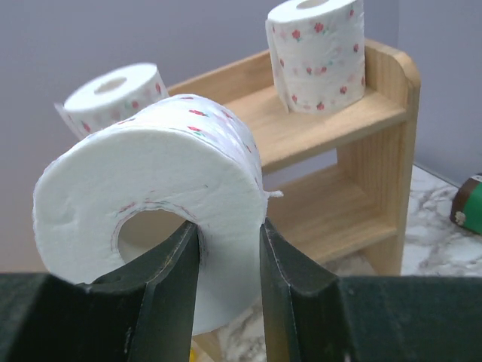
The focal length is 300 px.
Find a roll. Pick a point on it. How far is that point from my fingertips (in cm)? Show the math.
Where the fingertips would meet: at (230, 221), depth ≈ 14.9 cm
Roll: at (315, 35), depth ≈ 31.2 cm
Ahead = object depth - fingertip depth = 31.2 - 14.9 = 16.3 cm
Right of the fingertips ≈ 8.3 cm
Down from the fingertips ≈ -17.7 cm
Straight-line distance = √(ahead² + right² + down²) = √(16.3² + 8.3² + (-17.7)²) = 25.5 cm
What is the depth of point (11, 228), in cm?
56.9
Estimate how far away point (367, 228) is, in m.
0.478
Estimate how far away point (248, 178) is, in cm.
12.1
